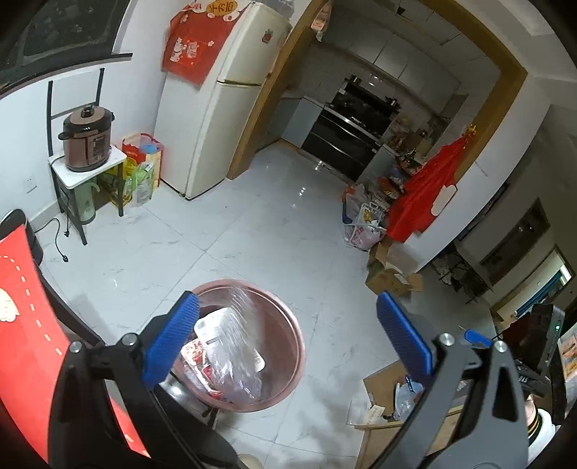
The distance from the camera to pixel x=346, y=57 is 238 cm.
The distance from the camera to pixel x=134, y=311 is 82 cm.
The distance from the camera to pixel x=127, y=300 is 84 cm.
The distance from the camera to pixel x=426, y=154 is 206 cm.
The distance from the camera to pixel x=456, y=298 is 240 cm.
The distance from the camera to pixel x=260, y=169 is 222 cm.
